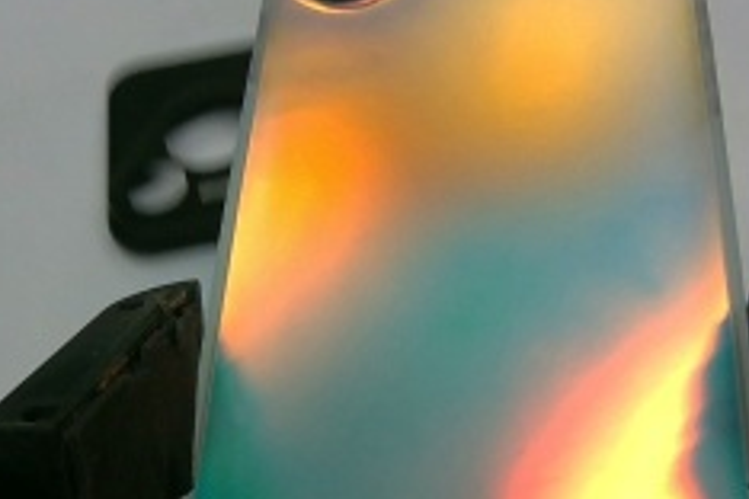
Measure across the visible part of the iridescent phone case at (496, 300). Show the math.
Real size ≈ 7.0 cm
Edges: (219, 300), (734, 300)
Apparent size = 734 − 219 = 515 px
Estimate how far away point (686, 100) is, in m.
0.10
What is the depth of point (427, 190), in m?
0.10
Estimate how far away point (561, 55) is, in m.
0.11
